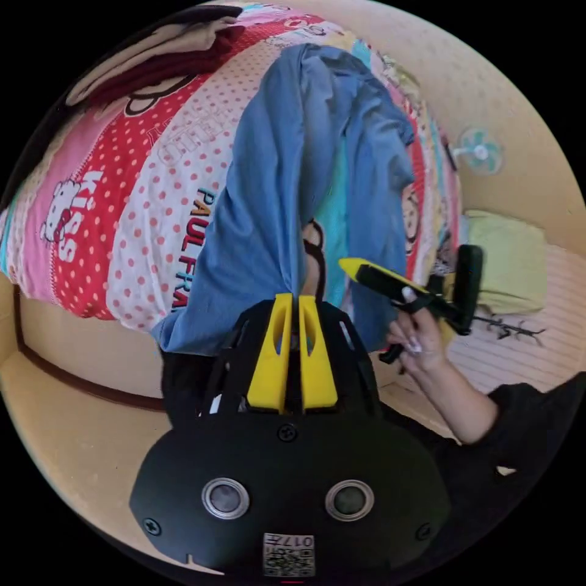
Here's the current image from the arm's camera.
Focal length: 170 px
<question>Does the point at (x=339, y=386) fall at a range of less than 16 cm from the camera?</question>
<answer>yes</answer>
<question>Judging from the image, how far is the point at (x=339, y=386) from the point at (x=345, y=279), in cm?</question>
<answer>I get 24.0 cm.</answer>
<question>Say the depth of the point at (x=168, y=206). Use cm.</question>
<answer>13.7 cm, roughly.</answer>
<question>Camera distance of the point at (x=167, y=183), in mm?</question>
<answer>The point at (x=167, y=183) sits about 129 mm away.</answer>
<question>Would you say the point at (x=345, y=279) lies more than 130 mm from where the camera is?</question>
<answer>yes</answer>
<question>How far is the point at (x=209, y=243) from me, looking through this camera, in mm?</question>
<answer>I'd estimate 165 mm.</answer>
